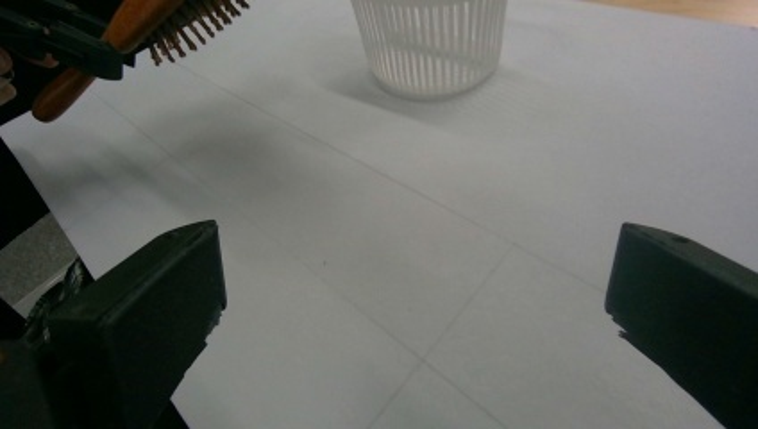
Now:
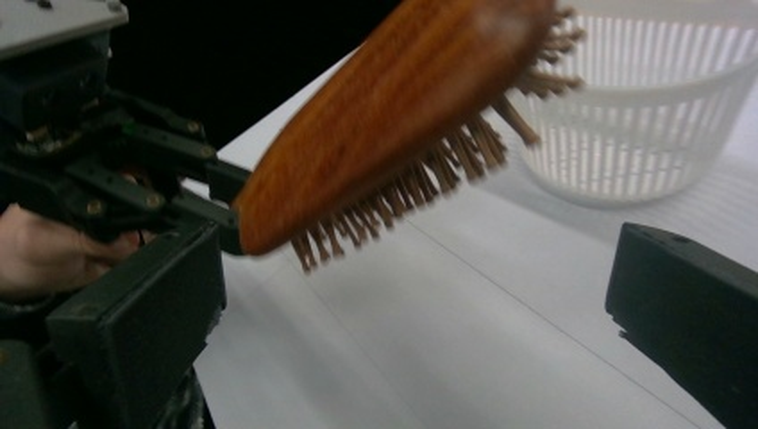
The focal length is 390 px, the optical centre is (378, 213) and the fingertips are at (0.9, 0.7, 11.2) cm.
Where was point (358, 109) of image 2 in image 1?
out of view
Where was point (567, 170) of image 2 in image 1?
[397, 71]
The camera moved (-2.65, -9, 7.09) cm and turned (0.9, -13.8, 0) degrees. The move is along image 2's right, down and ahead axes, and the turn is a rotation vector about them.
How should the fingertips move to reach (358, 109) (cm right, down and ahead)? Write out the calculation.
Match in image 1: out of view, so can't triangulate
Depth ≈ 10.0 cm
Right of the camera = (x − centre x) × depth / focal length = (358 − 378) × 10.0 / 390 = -0.5 cm
Down from the camera = (y − centre y) × depth / focal length = (109 − 213) × 10.0 / 390 = -2.7 cm
From the fingertips = (right, down, depth) − fingertips = (-0.5, -2.7, 10.0) − (0.9, 0.7, 11.2) = (-1.4, -3.4, -1.2) cm
Between the fingers? no
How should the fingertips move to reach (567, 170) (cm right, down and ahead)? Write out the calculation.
Match in image 1: (397, 71)
Lens distortion: small
Without the rotation = (397, 71) rotated by (-0.9, 13.8, 0) degrees = (494, 72)
Disparity in y = 72 − 170 = -98 px
Pixels from centre = 72 − 213 = -141 px
Depth = (focal length × move down − pixels from centre × move ahead) / disparity = (390 × (-9) − (-141) × 7.09) / (-98) = (-3510 − (-999.69)) / (-98) = -2510.31 / (-98) = 25.6 cm
Right of the camera = (x − centre x) × depth / focal length = (567 − 378) × 25.6 / 390 = 12.4 cm
Down from the camera = (y − centre y) × depth / focal length = (170 − 213) × 25.6 / 390 = -2.8 cm
From the fingertips = (right, down, depth) − fingertips = (12.4, -2.8, 25.6) − (0.9, 0.7, 11.2) = (11.5, -3.5, 14.4) cm
Between the fingers? no
